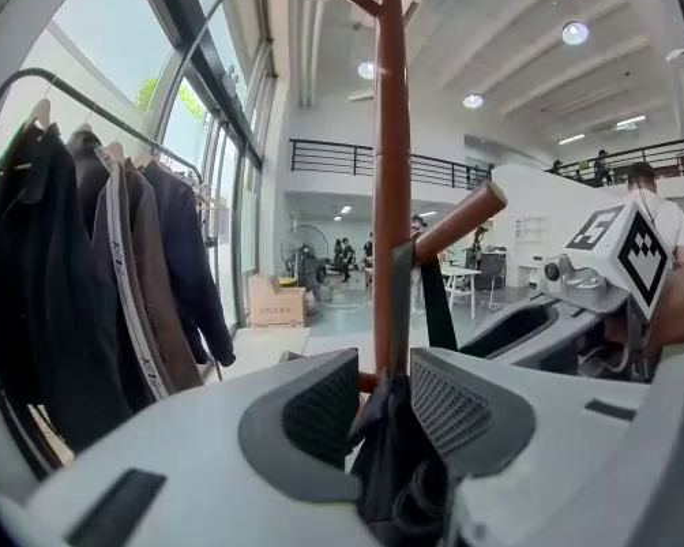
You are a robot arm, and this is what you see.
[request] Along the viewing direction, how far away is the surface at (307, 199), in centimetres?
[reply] roughly 479.6cm
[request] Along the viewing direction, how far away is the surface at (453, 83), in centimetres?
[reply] roughly 373.8cm
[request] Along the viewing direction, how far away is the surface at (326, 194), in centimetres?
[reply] roughly 461.7cm
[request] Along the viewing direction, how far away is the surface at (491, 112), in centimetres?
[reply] roughly 420.8cm
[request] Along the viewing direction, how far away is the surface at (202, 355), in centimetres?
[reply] roughly 70.0cm
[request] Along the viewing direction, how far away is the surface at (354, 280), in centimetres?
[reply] roughly 509.3cm
